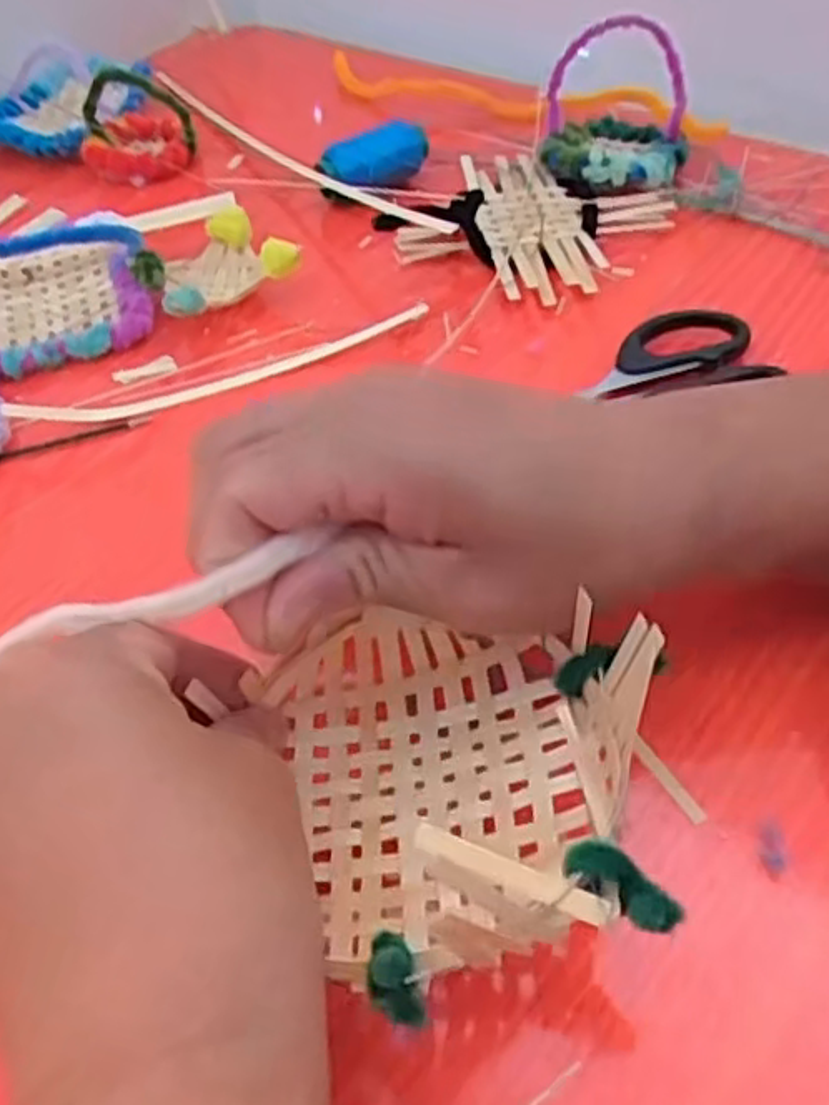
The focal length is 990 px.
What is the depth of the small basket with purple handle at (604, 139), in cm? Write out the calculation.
Endpoints: (614, 15), (614, 193)
Physical size ≈ 8.3 cm
Size in the image = 193 - 15 = 178 px
Depth = focal length · physical size / size in the image = 990 · 8.3 / 178 = 46.2 cm
